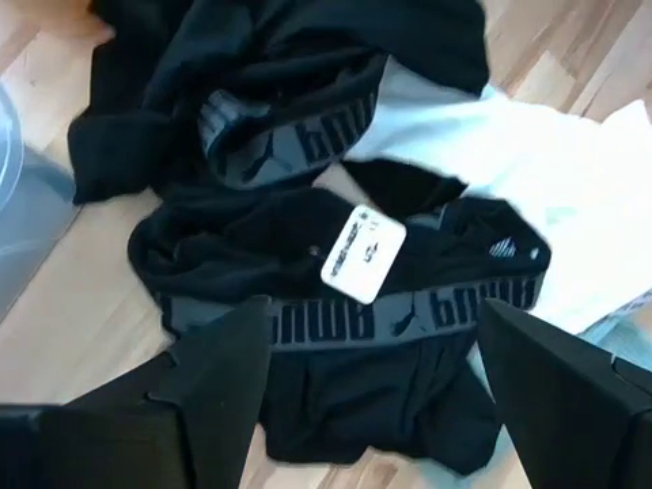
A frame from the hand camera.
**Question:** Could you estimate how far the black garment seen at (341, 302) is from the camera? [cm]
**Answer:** Depth: 26.2 centimetres.

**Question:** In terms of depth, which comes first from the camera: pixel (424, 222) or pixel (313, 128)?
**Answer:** pixel (313, 128)

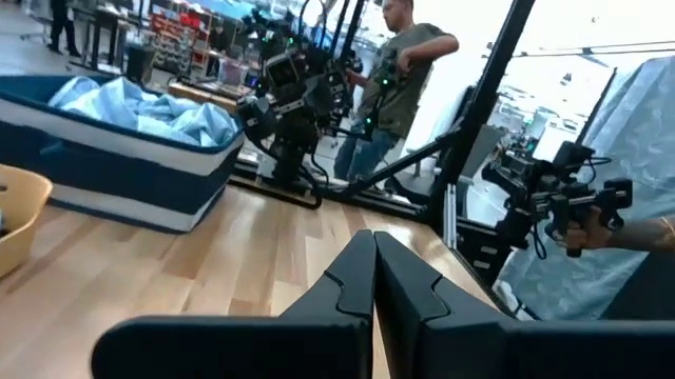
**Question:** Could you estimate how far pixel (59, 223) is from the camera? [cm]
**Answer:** Depth: 37.2 centimetres.

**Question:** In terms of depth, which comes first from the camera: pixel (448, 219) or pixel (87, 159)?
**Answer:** pixel (87, 159)

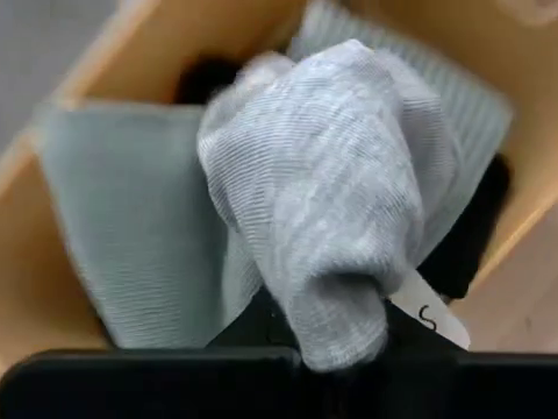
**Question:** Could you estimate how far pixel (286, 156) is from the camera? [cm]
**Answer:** Depth: 8.0 centimetres.

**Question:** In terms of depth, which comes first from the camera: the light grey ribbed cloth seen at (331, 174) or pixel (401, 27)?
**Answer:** the light grey ribbed cloth seen at (331, 174)

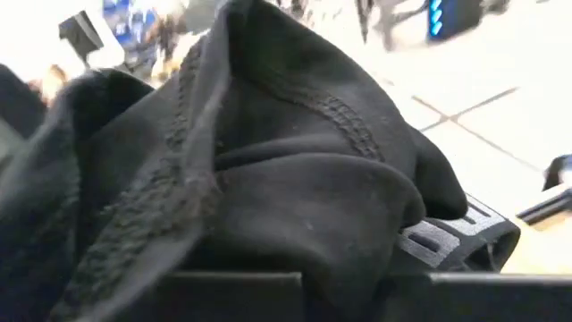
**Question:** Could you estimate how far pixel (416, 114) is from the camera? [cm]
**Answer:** Depth: 222.7 centimetres.

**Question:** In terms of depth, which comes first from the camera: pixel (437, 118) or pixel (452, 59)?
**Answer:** pixel (437, 118)

